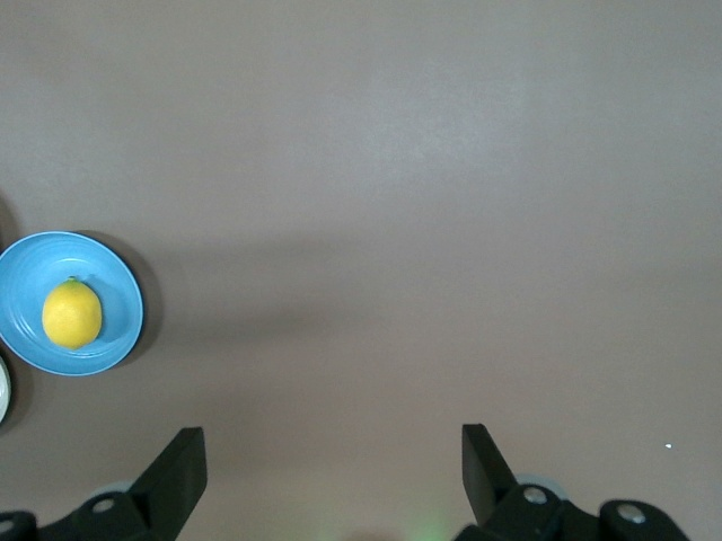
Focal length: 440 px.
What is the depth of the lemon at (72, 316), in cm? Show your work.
Real span ≈ 7.7 cm
Edges: (54, 289), (89, 342)
Span in the image = √((89 − 54)² + (342 − 289)²) = 64 px
Depth = focal length × real span ÷ span in the image = 440 × 7.7 ÷ 64 = 52.9 cm
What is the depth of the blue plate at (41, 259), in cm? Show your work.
Real span ≈ 19.3 cm
Edges: (71, 233), (71, 374)
Span in the image = 374 − 233 = 141 px
Depth = focal length × real span ÷ span in the image = 440 × 19.3 ÷ 141 = 60.2 cm
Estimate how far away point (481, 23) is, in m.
0.54
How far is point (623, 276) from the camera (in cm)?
61.1
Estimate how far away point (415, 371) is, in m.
0.63
